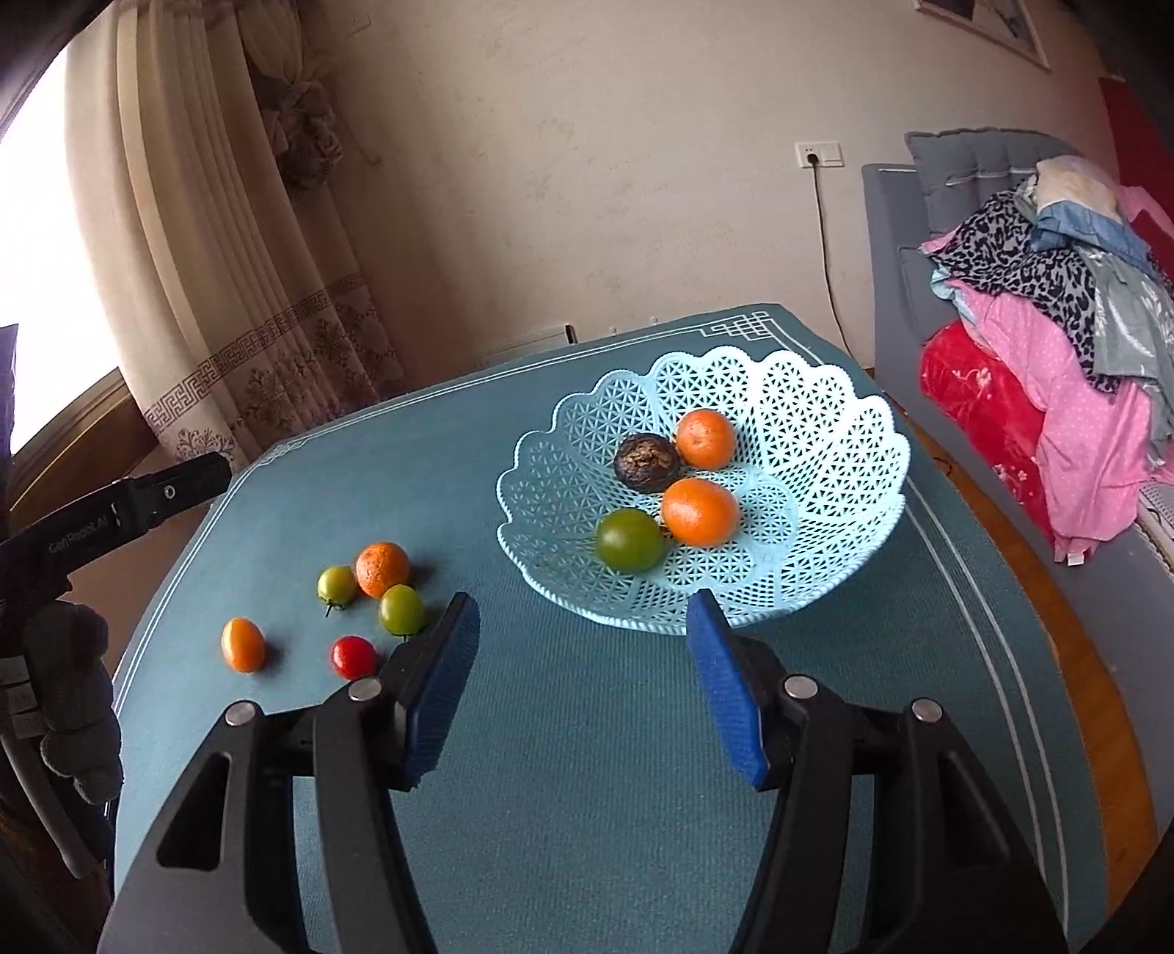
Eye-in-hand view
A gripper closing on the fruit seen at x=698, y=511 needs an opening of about 41 millimetres.
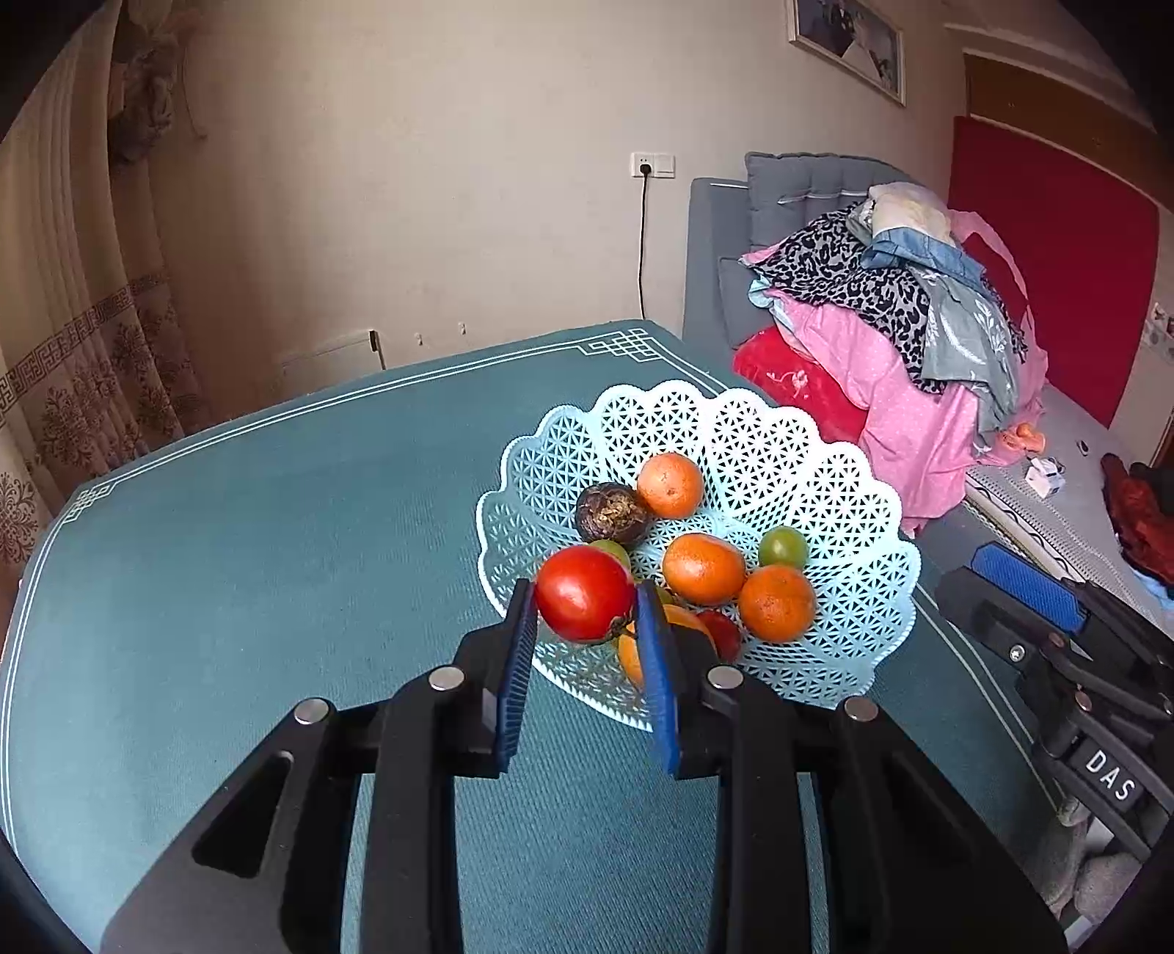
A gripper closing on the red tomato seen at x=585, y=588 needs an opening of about 24 millimetres.
